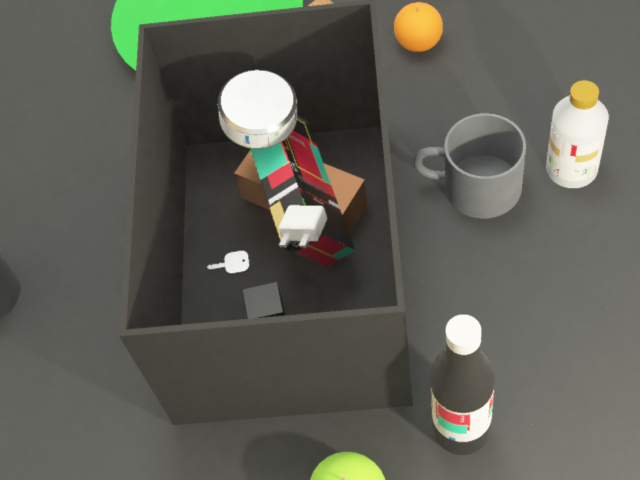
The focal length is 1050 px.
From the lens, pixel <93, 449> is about 114.0 centimeters away.
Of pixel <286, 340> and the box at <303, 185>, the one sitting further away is the box at <303, 185>.
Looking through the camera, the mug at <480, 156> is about 127.9 centimeters away.
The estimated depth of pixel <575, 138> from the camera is 116.5 centimeters.
